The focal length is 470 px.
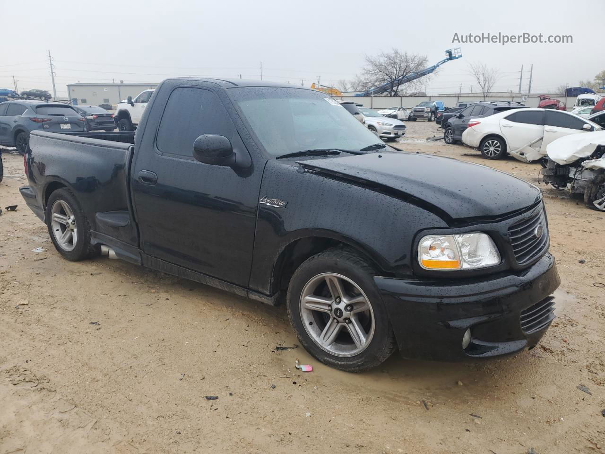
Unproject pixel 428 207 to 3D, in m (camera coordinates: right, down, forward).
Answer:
(0.71, -0.11, 2.63)

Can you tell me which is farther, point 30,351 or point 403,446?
point 30,351

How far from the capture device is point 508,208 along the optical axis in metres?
2.77

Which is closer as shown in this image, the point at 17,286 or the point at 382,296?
the point at 382,296

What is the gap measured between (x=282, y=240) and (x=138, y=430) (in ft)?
4.51

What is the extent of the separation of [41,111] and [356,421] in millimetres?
15304

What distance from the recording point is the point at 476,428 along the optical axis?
256cm

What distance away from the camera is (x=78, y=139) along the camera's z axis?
15.6 ft

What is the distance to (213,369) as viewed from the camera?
309cm

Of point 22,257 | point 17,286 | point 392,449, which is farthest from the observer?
point 22,257

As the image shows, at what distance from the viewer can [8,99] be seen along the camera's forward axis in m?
33.3

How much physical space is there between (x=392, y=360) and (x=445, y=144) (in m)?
17.5

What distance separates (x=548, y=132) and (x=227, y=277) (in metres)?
12.0

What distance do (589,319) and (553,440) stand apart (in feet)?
5.78

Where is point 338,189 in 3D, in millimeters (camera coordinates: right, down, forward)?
(222, -228, 2881)

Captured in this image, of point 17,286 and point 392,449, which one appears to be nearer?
point 392,449

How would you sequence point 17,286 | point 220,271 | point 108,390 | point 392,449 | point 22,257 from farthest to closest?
point 22,257 → point 17,286 → point 220,271 → point 108,390 → point 392,449

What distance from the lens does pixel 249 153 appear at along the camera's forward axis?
130 inches

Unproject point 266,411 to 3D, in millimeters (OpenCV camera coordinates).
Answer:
(-204, 1052, 2676)

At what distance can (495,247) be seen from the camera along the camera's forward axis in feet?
8.66

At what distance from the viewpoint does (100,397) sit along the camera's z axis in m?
2.77

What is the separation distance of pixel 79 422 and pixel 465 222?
2.38m

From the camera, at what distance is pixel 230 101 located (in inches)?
139
